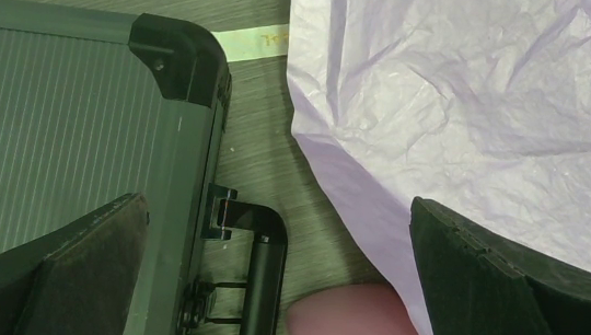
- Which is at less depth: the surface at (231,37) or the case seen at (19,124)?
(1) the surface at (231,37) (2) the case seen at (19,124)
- (2)
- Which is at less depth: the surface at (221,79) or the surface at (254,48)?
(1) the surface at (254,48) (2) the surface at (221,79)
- (2)
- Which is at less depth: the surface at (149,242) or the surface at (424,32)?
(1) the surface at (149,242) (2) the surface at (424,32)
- (1)
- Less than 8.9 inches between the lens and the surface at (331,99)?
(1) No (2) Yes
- (1)
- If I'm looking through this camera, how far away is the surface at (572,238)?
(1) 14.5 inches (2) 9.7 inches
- (1)
